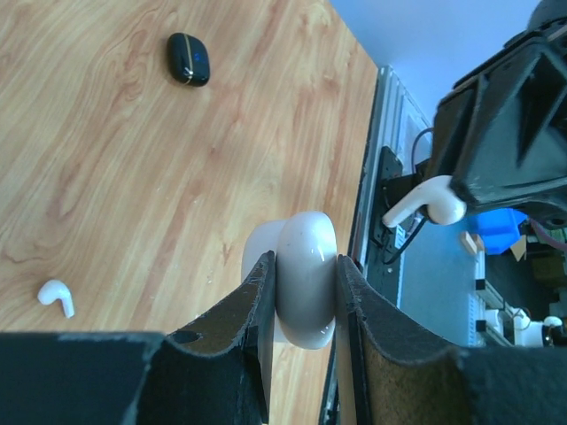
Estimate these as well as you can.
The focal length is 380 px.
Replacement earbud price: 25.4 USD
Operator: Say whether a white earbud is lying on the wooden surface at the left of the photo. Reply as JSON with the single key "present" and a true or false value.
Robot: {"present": true}
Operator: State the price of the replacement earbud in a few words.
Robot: 25.4 USD
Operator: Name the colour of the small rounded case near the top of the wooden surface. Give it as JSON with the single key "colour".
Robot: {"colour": "black"}
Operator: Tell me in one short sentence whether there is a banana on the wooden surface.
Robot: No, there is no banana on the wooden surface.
Operator: Set the gripper width for the shut black case located at (189, 58): how wide is it? [millimeters]
Robot: 41 millimeters.
